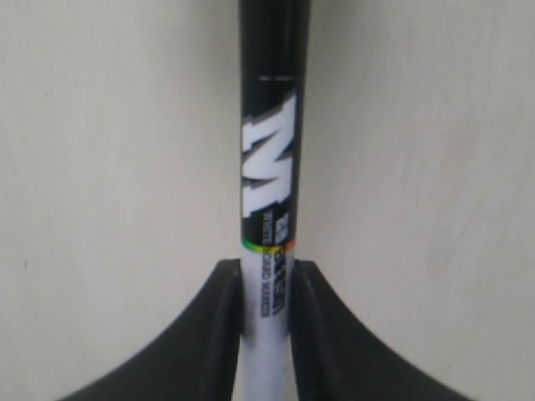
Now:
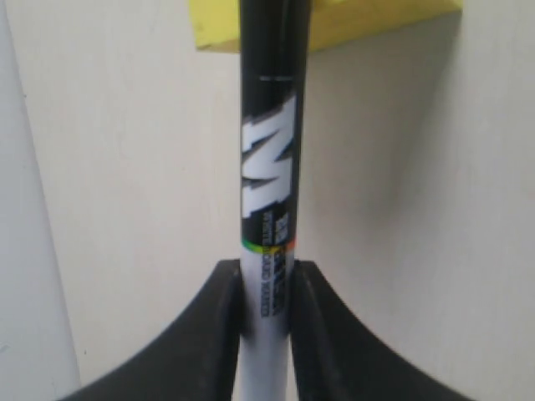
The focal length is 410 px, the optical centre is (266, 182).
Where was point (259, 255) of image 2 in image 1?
moved
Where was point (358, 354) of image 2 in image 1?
on the gripper
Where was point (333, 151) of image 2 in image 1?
out of view
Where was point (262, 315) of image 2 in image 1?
moved
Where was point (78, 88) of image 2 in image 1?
out of view
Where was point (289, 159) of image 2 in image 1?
moved
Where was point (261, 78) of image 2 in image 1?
moved
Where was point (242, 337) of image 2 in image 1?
moved
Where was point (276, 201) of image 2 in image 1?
moved
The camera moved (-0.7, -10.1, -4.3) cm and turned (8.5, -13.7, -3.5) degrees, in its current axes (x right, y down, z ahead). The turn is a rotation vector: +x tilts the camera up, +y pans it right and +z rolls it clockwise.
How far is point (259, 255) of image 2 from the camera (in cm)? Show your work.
In image 1: it moved, so can't triangulate
Estimated depth ≈ 9.4 cm
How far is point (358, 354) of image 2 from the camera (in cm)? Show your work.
In image 1: it moves with the camera, so can't triangulate
Estimated depth ≈ 7.2 cm
